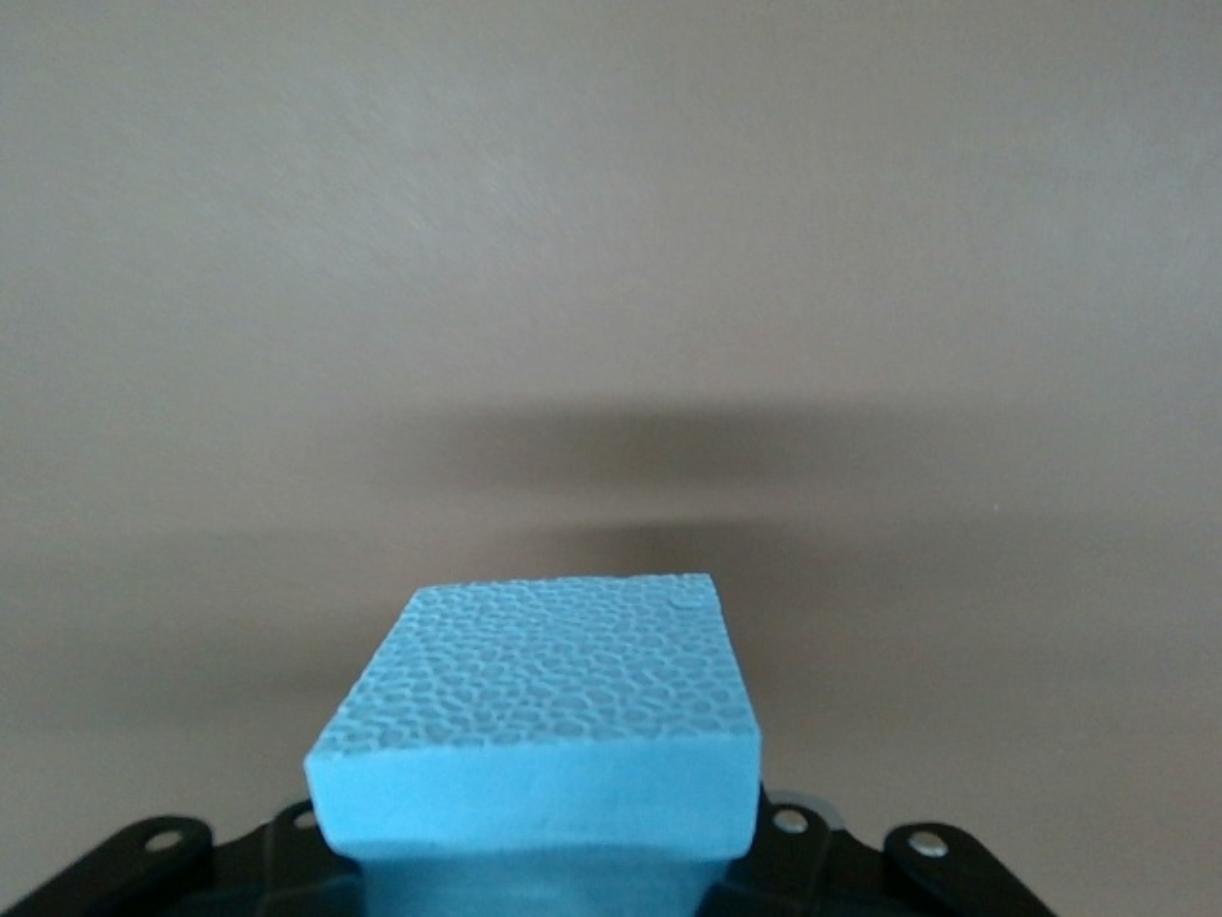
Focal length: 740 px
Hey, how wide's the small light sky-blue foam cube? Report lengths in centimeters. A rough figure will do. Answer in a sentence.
A gripper closing on the small light sky-blue foam cube needs an opening of about 6 centimetres.

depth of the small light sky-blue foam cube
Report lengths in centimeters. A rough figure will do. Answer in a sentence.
The distance from the camera to the small light sky-blue foam cube is 11 centimetres.

